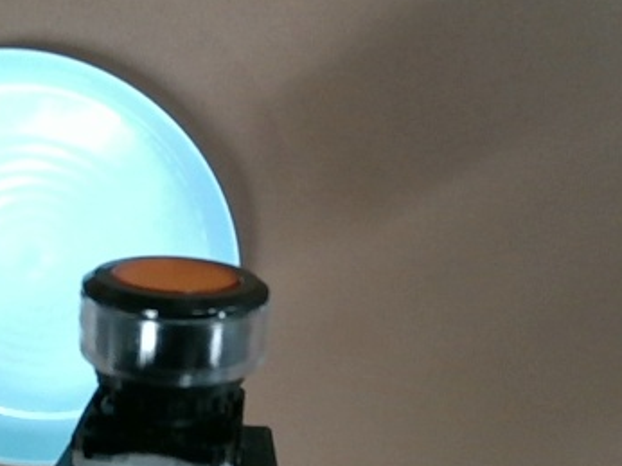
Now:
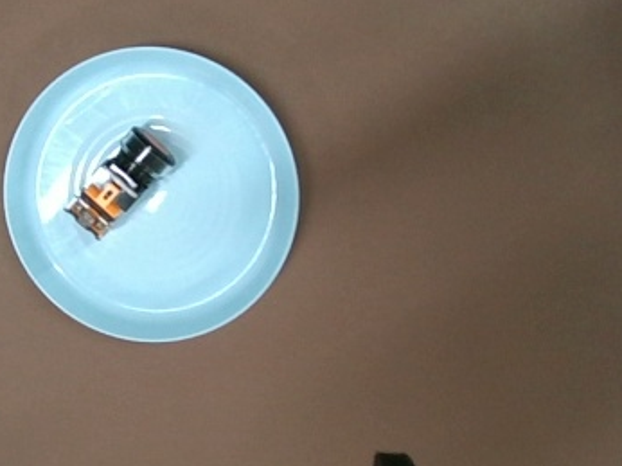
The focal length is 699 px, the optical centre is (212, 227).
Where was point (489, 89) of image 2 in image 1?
[510, 51]
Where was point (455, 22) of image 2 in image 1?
out of view
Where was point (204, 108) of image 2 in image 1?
[84, 130]
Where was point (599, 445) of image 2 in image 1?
out of view
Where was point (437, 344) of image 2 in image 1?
[461, 418]
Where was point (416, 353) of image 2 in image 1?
[432, 432]
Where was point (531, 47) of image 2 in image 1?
out of view
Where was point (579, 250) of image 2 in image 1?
out of view
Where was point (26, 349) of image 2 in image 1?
out of view
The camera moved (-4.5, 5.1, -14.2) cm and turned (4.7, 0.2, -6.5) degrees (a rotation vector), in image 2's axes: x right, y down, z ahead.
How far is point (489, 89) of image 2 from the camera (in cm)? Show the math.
In image 1: (510, 51)
Lens distortion: small
Without the rotation = (510, 51) rotated by (-4.7, -0.2, 6.5) degrees = (517, 145)
Disparity in y = 145 - 89 = 56 px
Pixels from centre = 145 - 227 = -82 px
Depth = (focal length * move down - pixels from centre * move ahead) / disparity = (699 * 5.1 - (-82) * (-14.2)) / 56 = (3564.9 - 1164.4) / 56 = 2400.5 / 56 = 42.9 cm
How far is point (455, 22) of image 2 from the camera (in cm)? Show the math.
In image 1: out of view, so can't triangulate
Estimated depth ~ 42.1 cm
